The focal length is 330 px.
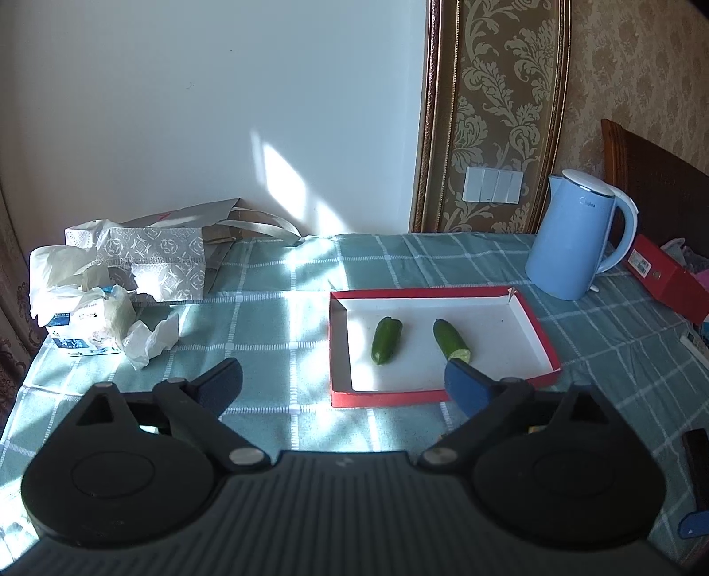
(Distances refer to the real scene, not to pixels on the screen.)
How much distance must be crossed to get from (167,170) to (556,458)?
87.2 cm

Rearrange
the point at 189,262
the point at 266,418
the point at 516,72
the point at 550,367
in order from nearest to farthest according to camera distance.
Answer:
the point at 266,418
the point at 550,367
the point at 189,262
the point at 516,72

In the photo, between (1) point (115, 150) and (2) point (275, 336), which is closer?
(2) point (275, 336)

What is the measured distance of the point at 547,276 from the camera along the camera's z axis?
55.0 centimetres

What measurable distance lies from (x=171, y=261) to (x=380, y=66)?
23.39 inches

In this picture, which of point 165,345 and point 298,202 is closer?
point 165,345

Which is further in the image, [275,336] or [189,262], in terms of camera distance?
[189,262]

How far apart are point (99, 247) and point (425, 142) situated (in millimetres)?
673

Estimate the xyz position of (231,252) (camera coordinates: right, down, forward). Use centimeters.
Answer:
(-22.5, -5.7, 63.9)

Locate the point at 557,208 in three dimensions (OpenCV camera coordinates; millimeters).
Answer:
(393, -132, 504)

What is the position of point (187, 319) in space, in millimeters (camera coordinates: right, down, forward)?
(-246, 60, 478)

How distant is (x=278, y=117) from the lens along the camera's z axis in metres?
0.678

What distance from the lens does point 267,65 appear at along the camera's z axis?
1.970ft

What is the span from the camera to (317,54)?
0.598m

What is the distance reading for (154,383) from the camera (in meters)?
0.378

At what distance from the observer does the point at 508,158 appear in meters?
0.708

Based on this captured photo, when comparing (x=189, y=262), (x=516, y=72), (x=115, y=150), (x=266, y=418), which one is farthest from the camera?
(x=115, y=150)

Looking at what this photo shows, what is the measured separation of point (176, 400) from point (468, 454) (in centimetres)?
8.1

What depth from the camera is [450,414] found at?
1.181ft

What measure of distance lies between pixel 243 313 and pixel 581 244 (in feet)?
1.970

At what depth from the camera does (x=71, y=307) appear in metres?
0.364

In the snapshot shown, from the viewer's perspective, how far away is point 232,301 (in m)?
0.517

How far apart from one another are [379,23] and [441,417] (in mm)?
759
